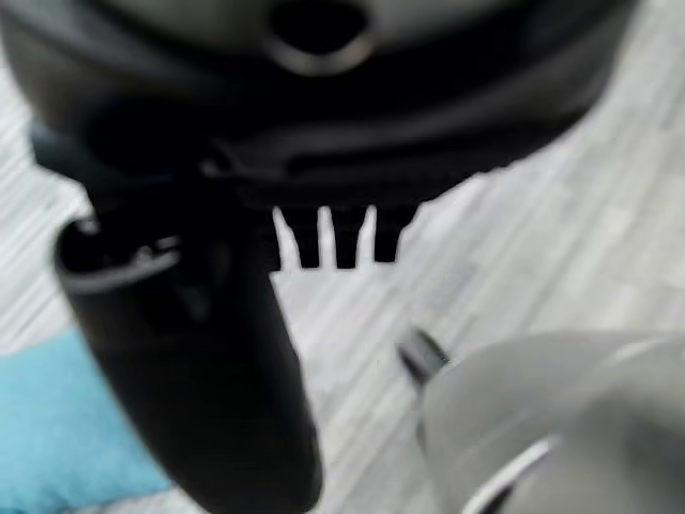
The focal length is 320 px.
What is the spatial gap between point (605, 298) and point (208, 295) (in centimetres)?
67.8

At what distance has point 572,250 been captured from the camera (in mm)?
590

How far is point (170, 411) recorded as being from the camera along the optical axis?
75mm

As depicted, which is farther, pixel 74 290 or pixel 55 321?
pixel 55 321

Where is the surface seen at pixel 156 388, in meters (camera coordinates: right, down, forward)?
(-0.041, 0.026, 0.071)

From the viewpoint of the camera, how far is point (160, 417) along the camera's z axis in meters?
0.076

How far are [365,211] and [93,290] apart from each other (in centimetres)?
9.9

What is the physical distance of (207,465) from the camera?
8.6 cm

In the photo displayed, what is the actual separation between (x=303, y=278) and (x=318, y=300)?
0.063 meters

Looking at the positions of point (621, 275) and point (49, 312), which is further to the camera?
point (49, 312)

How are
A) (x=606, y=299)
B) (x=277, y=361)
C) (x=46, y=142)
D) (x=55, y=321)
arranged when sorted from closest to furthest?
(x=46, y=142), (x=277, y=361), (x=606, y=299), (x=55, y=321)

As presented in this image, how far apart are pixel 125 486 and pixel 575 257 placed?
2.880ft

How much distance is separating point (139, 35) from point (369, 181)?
4.2cm

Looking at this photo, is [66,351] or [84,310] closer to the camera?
[84,310]

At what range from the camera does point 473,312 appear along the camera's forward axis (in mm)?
591

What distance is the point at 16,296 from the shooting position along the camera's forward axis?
888 mm

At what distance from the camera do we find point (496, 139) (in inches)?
2.36

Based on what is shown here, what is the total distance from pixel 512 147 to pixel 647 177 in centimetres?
78.2

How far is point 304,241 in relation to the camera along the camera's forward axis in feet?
0.429

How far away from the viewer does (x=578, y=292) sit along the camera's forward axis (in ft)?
1.843

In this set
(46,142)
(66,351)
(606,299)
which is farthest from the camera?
(66,351)

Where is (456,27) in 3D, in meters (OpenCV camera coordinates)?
(0.016, -0.034, 0.045)

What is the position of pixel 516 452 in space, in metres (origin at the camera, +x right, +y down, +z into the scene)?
(0.098, 0.103, 0.182)
